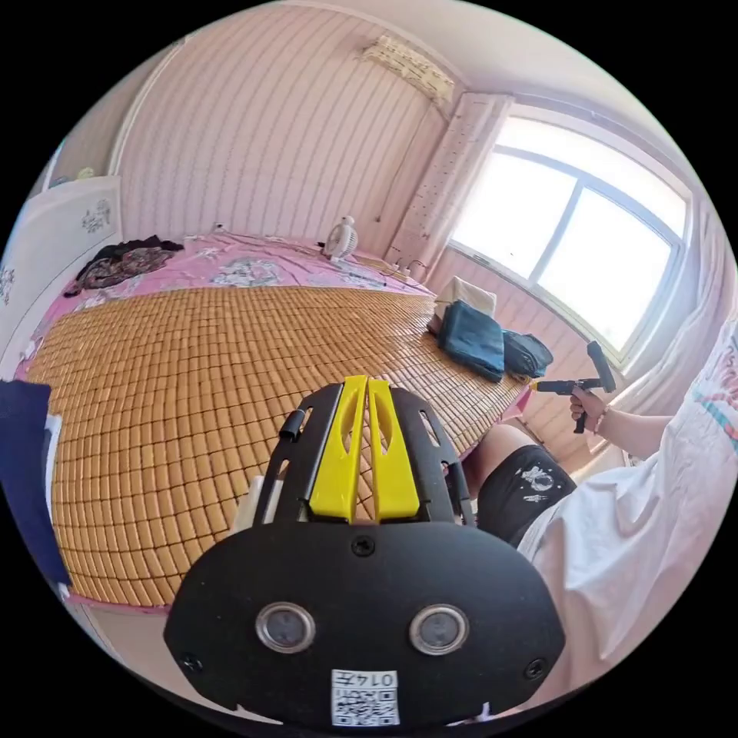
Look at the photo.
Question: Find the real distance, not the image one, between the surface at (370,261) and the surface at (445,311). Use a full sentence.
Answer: In the real scene, the surface at (370,261) and the surface at (445,311) are separated by 41.3 in, point to point.

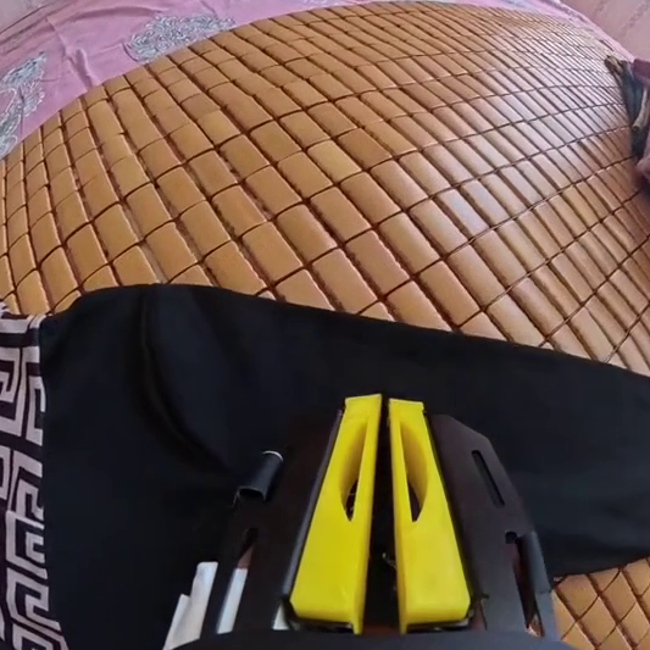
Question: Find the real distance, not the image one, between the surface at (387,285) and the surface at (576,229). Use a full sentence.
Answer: In the real scene, the surface at (387,285) and the surface at (576,229) are separated by 6.6 in, point to point.

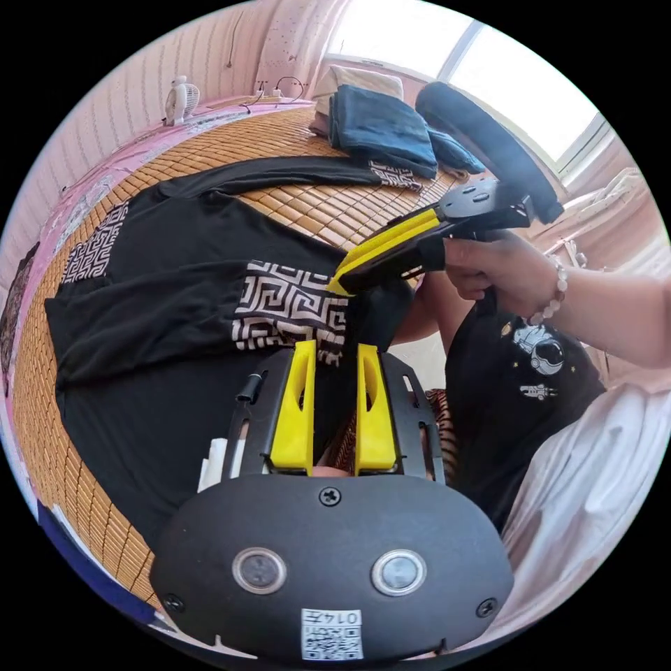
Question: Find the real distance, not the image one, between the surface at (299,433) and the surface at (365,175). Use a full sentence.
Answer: In the real scene, the surface at (299,433) and the surface at (365,175) are separated by 17.5 in, point to point.

